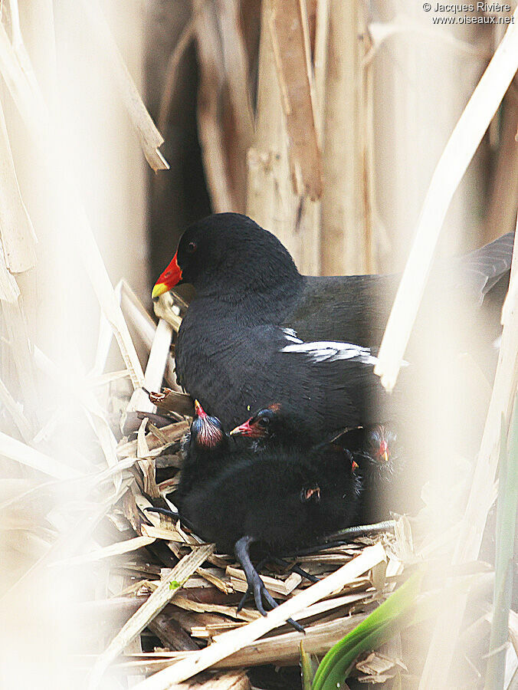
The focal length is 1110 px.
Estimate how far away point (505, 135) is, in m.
0.843
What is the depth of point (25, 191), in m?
0.592
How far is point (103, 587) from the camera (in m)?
0.621
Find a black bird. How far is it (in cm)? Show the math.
Pixel: (262, 496)
Edges: (179, 485), (355, 510)
Apparent size = √((355 − 179)² + (510 − 485)²) = 178 px
Actual size ≈ 10.5 cm
Depth = focal length × actual size ÷ apparent size = 1110 × 10.5 ÷ 178 = 65.5 cm
